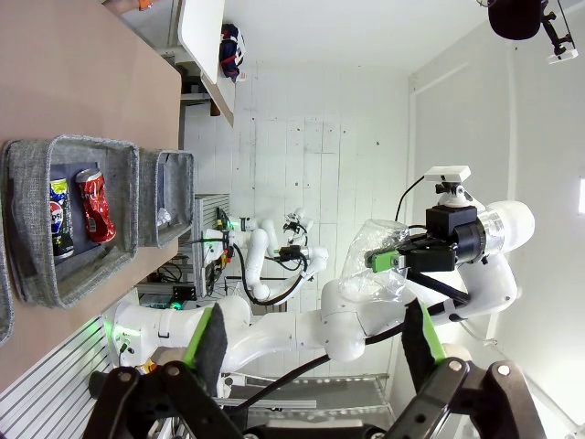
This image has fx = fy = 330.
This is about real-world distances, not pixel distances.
Tell me how far it is between point (x=122, y=203) and point (x=397, y=145). Tell me briefly.
Answer:
About 3.36 m.
What's the distance from my viewpoint to point (x=279, y=59)? Answer in a sentence.
Answer:
It's 3.19 m away.
Estimate the distance that separates point (x=279, y=59) and point (x=399, y=172). Tell me briefly.
Answer:
About 1.79 m apart.
I want to know how far point (x=122, y=203) is from the camera. Answer in a sentence.
Answer:
The camera is 0.58 m from point (x=122, y=203).
